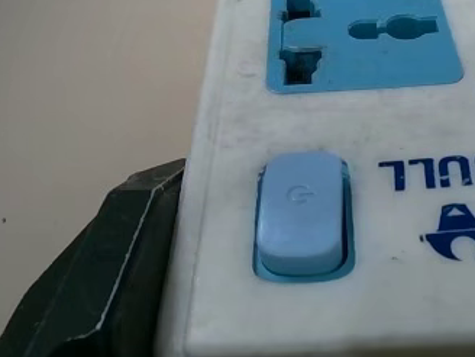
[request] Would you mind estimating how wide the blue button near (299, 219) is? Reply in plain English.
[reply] I'd say 1.0cm.
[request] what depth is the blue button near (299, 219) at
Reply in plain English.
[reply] It's roughly 6.8cm from the lens.
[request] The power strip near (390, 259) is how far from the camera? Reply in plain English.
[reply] About 6.7cm from the camera.
